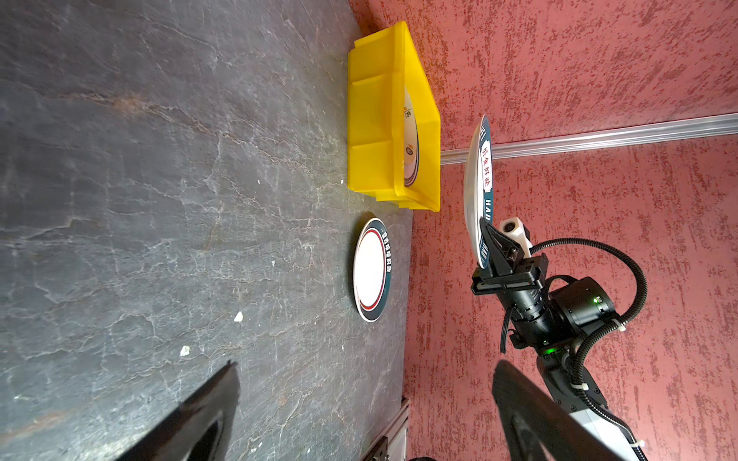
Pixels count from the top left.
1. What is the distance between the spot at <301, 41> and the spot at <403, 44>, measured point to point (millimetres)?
Roughly 152 mm in a straight line.
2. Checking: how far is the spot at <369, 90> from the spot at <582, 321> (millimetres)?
Roughly 441 mm in a straight line.
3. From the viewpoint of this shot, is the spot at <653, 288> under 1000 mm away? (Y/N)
Y.
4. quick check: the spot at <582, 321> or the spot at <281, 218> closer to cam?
It's the spot at <281, 218>.
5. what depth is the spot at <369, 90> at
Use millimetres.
It's 403 mm away.
